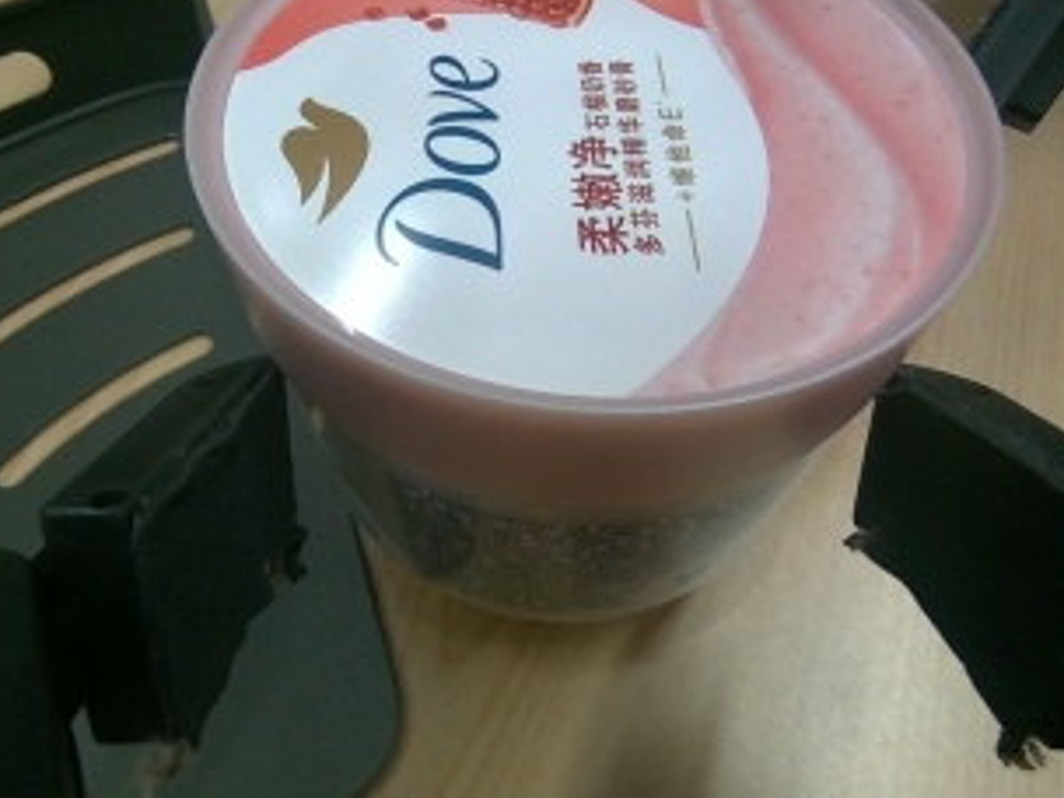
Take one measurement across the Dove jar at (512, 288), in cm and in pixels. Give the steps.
Real span ≈ 6.7 cm
Opposite edges: (239, 288), (957, 288)
Apparent span = 957 − 239 = 718 px
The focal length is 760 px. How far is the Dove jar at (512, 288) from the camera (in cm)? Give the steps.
Distance from the camera = focal length × real span / apparent span = 760 × 6.7 / 718 = 7.1 cm
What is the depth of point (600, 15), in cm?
8.9
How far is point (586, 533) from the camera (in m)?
0.081
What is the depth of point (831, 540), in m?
0.156
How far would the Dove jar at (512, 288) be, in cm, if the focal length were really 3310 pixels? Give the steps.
Distance from the camera = focal length × real span / apparent span = 3310 × 6.7 / 718 = 30.9 cm
